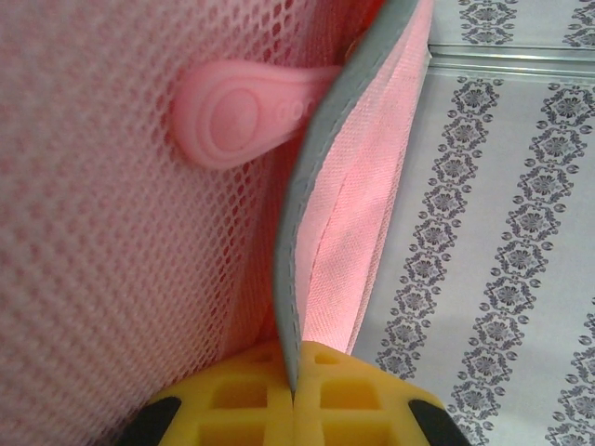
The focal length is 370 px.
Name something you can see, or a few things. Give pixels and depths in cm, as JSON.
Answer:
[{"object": "grey trim strip", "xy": [292, 233], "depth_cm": 6.1}]

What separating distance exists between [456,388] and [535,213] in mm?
310

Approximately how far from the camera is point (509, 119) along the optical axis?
0.58 meters

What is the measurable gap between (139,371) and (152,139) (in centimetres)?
3.8

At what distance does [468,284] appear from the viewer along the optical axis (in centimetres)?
59.9

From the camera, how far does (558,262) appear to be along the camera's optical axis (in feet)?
1.78

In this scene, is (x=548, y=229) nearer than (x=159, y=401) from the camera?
No

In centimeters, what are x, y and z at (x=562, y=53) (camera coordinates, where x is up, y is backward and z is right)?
(25.4, -53.1, 39.9)

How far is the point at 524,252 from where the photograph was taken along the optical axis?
1.850ft

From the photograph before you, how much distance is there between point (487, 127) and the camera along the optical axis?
1.959 feet

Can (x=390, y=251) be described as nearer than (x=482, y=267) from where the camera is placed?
No

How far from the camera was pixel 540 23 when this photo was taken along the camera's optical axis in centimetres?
48.9

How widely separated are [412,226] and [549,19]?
34.4cm

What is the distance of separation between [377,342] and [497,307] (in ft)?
0.68

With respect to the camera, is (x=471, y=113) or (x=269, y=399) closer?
(x=269, y=399)

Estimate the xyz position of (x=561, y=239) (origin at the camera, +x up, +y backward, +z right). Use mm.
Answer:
(-20, -543, 405)

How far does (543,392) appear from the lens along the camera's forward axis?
1.783ft

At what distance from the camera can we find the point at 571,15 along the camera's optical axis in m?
0.46
